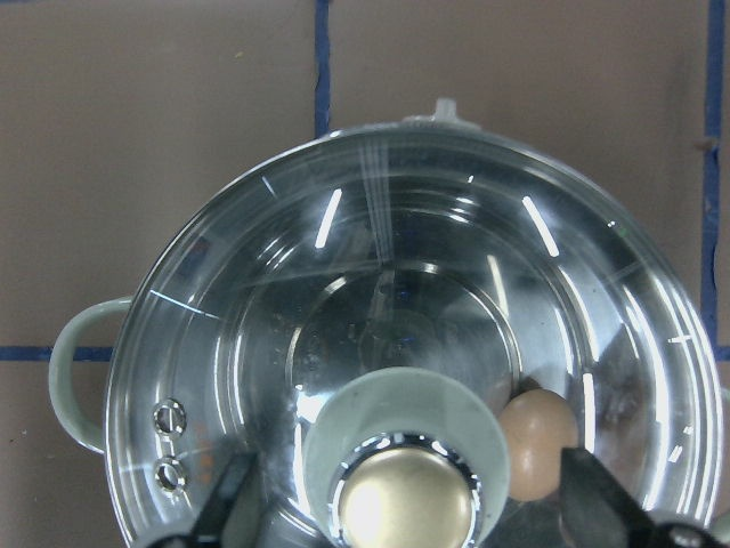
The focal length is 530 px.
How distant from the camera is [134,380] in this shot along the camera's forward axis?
216 millimetres

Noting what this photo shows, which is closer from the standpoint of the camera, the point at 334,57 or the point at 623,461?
the point at 623,461

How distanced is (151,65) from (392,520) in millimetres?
316

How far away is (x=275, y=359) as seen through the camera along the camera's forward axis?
0.293 m

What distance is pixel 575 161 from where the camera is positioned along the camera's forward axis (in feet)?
1.075

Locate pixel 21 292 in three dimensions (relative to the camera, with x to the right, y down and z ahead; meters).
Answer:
(-0.235, 0.015, 0.352)

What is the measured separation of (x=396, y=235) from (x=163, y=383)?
12.9cm

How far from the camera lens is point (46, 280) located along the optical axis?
0.351m

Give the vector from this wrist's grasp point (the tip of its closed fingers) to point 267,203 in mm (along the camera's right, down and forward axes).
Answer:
(-55, -88, 62)

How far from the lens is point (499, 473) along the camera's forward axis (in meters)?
0.169

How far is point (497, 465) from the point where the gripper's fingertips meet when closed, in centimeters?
3.1

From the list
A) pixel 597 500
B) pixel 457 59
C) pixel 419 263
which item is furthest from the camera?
pixel 457 59

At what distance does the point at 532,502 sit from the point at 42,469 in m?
0.320

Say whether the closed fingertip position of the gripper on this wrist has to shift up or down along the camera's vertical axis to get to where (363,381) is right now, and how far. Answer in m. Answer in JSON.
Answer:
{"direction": "up", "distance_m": 0.023}

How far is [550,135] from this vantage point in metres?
0.328

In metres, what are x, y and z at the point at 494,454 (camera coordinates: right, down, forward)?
(0.039, 0.059, 0.168)

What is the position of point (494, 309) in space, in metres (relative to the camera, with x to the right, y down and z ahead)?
(0.067, 0.022, 0.288)

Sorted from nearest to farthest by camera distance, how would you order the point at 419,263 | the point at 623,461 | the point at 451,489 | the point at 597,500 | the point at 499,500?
the point at 597,500 < the point at 451,489 < the point at 499,500 < the point at 623,461 < the point at 419,263

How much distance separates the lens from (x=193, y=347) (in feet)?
0.781

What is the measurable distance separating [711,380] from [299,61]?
0.282 metres

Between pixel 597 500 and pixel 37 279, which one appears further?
pixel 37 279

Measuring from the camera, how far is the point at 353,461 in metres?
0.150

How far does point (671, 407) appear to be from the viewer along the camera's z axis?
21.1 centimetres

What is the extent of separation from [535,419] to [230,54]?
0.284 metres

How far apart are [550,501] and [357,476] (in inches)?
6.33

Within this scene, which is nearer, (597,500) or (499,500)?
(597,500)

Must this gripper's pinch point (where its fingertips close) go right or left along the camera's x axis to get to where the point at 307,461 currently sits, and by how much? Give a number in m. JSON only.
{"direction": "left", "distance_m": 0.032}
